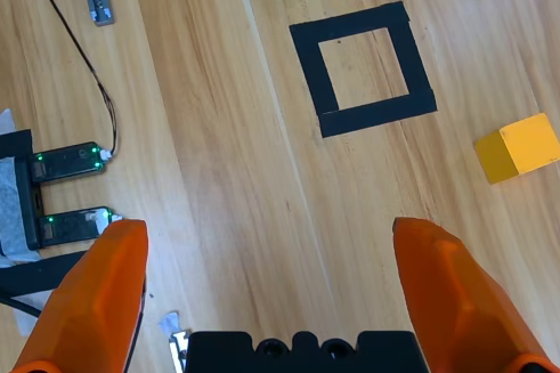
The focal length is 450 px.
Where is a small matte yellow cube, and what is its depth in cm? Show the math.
Location: (521, 147)
Endpoints: (509, 124), (527, 171)
Apparent size = sqrt((527 - 509)^2 + (171 - 124)^2) = 50 px
True size: about 3.8 cm
Distance = focal length * true size / apparent size = 450 * 3.8 / 50 = 34.2 cm
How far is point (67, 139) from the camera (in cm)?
35.8
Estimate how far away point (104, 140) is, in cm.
36.0
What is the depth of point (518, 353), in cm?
9.2
